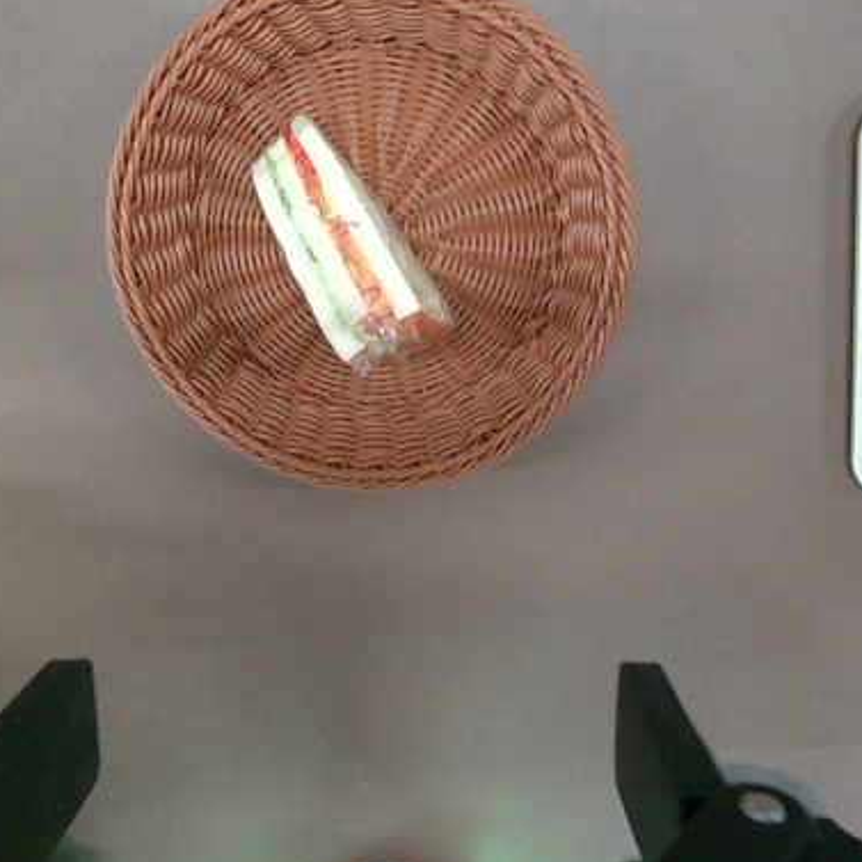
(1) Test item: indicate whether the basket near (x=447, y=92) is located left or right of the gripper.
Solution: right
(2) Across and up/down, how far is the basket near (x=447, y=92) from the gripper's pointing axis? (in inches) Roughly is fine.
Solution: right by 1 inch; up by 6 inches
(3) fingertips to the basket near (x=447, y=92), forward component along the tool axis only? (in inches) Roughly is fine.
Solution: ~15 inches
